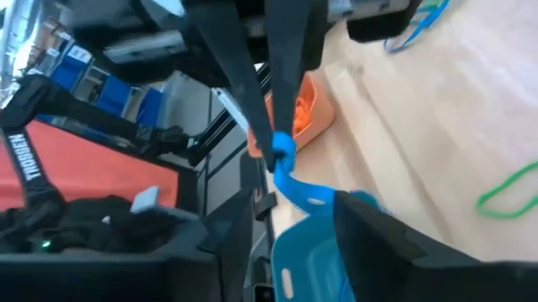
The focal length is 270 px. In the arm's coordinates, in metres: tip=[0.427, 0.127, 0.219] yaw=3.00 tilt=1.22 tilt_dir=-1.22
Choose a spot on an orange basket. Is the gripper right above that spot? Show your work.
Orange basket: pixel (314, 109)
Where the gripper would land: (495, 271)
Gap right in the image ≈ -0.111 m
Gap up in the image ≈ 0.228 m
Image right, in the arm's axes = (cos(yaw), sin(yaw)) = (cos(3.00), sin(3.00)) = (-0.990, 0.141)
Image up, in the arm's axes = (-sin(yaw), cos(yaw)) = (-0.141, -0.990)
Move = gap right * image right + gap up * image up = -0.111 * (-0.990, 0.141) + 0.228 * (-0.141, -0.990) = (0.078, -0.241) m
Target = tip + move = (0.427, 0.127) + (0.078, -0.241) = (0.505, -0.114) m
Distance to move = sqrt(0.078^2 + (-0.241)^2) = 0.253 m
Lined up (within 0.02 m)? 0.253 >= 0.02, so no
